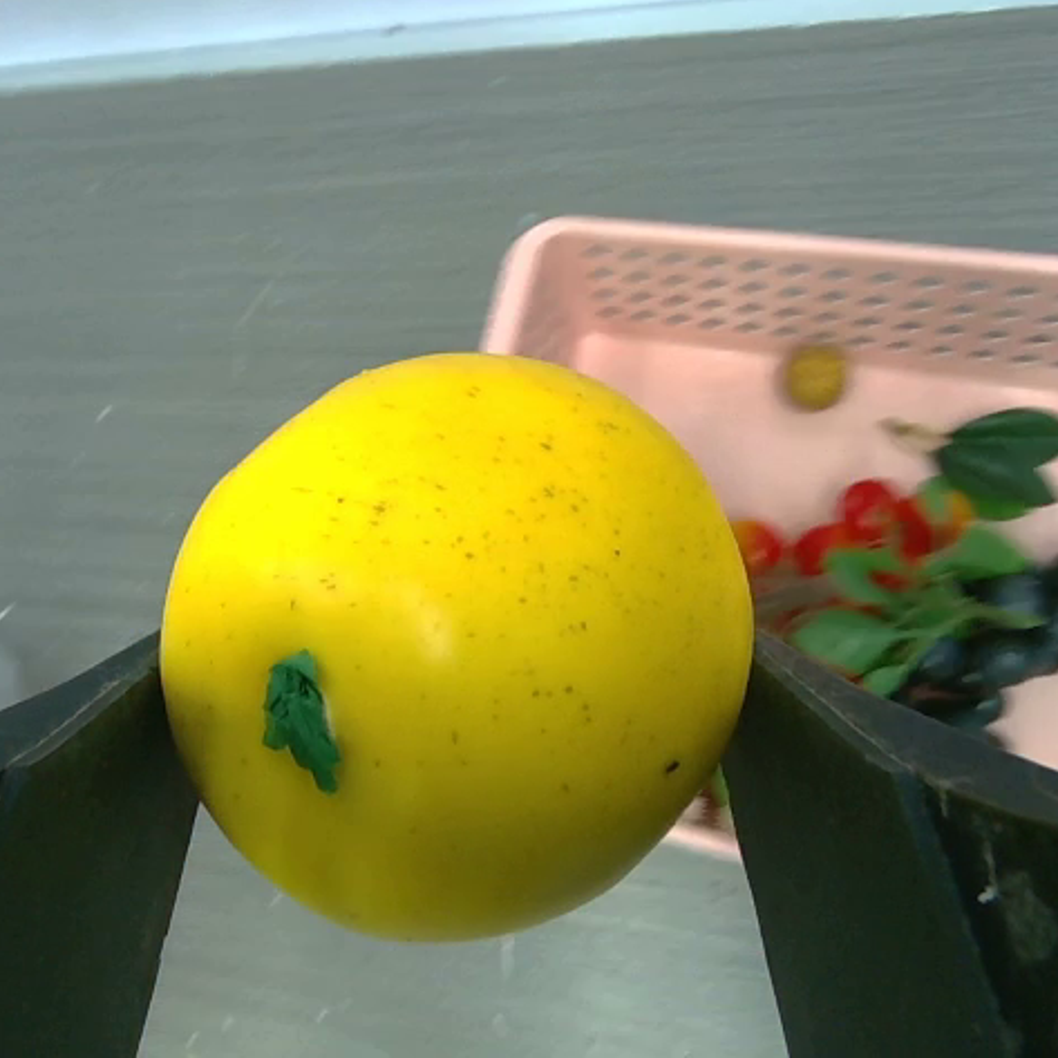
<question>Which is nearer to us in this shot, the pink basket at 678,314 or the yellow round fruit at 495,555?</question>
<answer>The yellow round fruit.</answer>
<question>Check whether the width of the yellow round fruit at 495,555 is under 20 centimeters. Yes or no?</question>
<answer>yes</answer>
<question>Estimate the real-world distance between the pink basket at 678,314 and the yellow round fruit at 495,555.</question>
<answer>30.1 centimeters</answer>
